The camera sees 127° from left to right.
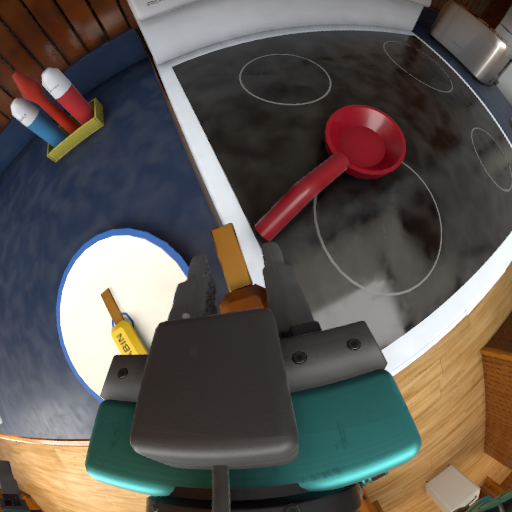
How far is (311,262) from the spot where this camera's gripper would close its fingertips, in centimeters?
12.3

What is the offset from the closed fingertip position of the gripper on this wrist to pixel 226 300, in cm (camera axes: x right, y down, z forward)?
(-0.7, 2.3, -0.6)

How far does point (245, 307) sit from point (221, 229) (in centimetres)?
6.2

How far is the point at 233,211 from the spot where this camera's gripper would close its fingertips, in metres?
0.127

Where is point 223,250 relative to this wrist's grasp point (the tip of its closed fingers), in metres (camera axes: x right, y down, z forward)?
(-0.011, -0.011, 0.011)

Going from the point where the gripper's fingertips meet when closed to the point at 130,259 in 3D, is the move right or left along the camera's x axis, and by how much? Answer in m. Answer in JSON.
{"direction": "left", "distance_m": 0.146}

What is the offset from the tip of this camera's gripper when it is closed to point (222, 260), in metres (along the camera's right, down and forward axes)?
(-0.012, -0.003, 0.010)

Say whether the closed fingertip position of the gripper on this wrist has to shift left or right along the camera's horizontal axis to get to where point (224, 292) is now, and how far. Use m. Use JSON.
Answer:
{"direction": "left", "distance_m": 0.023}

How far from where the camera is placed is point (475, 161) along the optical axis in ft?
0.882

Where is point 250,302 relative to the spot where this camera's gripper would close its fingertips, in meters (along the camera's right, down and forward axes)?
(0.009, 0.024, -0.010)

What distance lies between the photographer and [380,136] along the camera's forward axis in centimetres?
26.8

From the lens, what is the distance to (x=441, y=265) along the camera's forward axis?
24.6 centimetres

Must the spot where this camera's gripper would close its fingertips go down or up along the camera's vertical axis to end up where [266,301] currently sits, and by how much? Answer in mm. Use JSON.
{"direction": "down", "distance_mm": 23}

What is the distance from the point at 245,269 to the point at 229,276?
0.013m

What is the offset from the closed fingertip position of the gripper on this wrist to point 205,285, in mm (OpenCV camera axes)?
(-15, 9, -35)

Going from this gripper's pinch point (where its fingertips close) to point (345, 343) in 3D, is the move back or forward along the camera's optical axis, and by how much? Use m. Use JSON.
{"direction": "back", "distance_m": 0.093}

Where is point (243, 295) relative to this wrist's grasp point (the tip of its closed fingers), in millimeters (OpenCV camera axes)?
(4, 19, -7)

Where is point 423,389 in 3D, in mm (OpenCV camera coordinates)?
(1069, 852, 1019)

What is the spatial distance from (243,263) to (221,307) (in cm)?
3.6

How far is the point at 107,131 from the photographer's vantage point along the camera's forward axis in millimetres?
308
